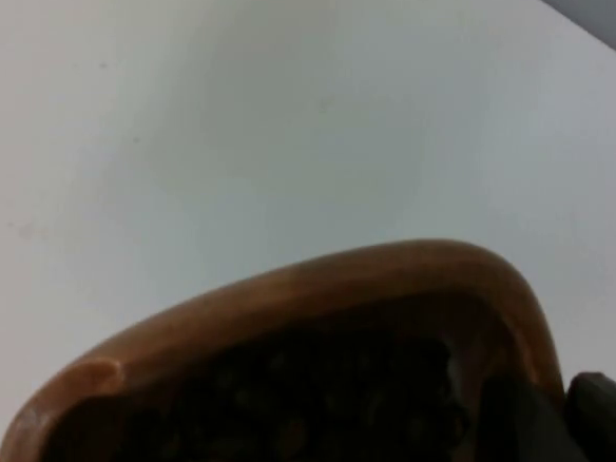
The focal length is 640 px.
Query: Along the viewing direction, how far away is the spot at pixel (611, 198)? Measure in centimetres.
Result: 34.8 cm
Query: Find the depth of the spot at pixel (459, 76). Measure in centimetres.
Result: 33.4 cm
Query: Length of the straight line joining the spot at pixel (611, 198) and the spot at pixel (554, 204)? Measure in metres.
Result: 0.034 m
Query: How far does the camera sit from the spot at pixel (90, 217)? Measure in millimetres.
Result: 286 mm
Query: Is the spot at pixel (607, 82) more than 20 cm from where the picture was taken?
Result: yes
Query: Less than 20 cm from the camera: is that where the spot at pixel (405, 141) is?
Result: no
